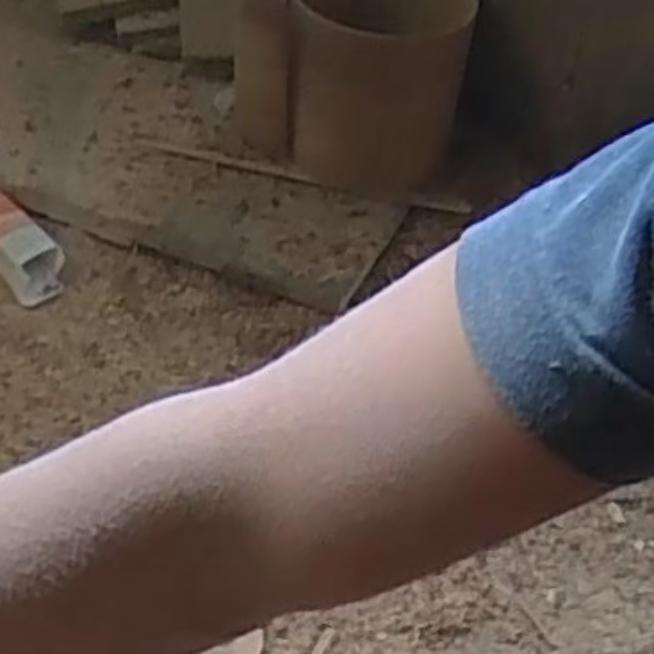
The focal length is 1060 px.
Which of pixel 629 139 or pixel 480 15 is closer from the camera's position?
pixel 629 139

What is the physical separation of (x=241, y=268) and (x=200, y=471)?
0.636 m

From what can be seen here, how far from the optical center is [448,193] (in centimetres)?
97.3

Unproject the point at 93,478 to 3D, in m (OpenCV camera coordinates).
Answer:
(-0.063, 0.041, 0.281)

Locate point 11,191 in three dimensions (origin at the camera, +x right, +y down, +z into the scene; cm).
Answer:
(-28.8, -12.3, 96.6)

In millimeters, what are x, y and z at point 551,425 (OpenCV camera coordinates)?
(53, 23, 253)

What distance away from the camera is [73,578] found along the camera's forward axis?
0.277 meters

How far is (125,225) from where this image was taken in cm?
92.9

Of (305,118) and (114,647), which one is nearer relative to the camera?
(114,647)

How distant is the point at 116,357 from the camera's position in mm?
874

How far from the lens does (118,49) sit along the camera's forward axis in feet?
3.631

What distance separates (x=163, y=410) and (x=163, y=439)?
0.011m

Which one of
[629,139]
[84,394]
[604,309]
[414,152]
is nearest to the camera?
[604,309]

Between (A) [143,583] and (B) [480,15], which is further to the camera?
(B) [480,15]

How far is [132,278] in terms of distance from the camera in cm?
92.9

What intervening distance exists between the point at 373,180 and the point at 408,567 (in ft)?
2.359

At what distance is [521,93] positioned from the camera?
931 mm

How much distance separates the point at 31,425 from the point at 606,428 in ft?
2.139

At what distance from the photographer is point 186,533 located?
27.7 cm

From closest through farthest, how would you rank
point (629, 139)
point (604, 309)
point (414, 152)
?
point (604, 309)
point (629, 139)
point (414, 152)

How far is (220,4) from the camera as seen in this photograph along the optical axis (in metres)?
1.074

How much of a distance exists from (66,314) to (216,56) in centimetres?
34.0

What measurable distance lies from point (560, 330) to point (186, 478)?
10.3 centimetres
